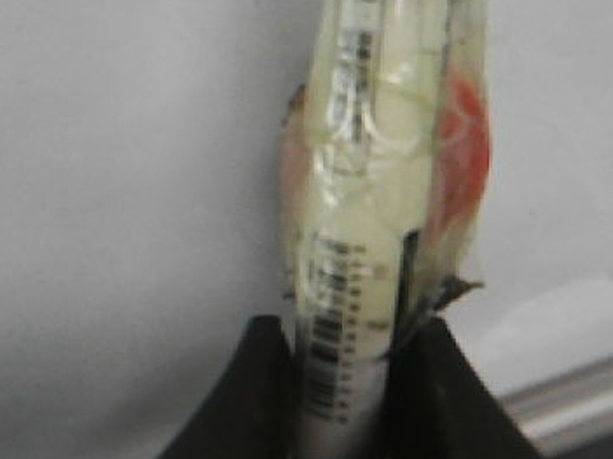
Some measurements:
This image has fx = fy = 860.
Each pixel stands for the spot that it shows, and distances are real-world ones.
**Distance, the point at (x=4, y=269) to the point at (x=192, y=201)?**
3.3 centimetres

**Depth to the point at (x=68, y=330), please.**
15.6 centimetres

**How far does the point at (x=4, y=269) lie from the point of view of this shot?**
14.9 centimetres

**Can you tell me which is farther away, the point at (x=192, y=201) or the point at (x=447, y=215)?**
the point at (x=192, y=201)

